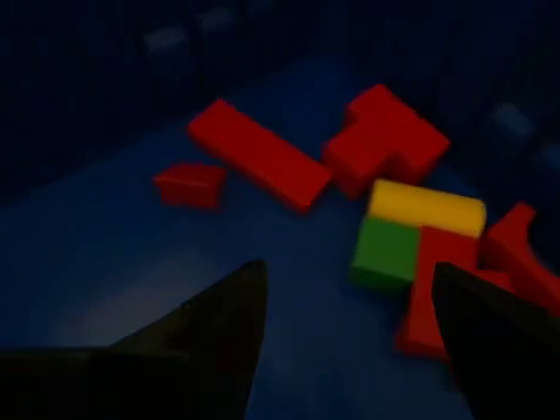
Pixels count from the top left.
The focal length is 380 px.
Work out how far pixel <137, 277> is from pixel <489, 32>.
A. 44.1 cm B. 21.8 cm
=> B. 21.8 cm
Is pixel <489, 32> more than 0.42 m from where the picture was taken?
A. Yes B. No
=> B. No
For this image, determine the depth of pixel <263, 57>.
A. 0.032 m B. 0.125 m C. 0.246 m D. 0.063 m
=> C. 0.246 m
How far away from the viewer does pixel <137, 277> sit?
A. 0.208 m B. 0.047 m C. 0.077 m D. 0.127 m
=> A. 0.208 m
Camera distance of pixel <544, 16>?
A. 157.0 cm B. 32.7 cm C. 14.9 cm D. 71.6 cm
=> C. 14.9 cm
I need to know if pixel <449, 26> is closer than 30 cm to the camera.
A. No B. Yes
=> B. Yes
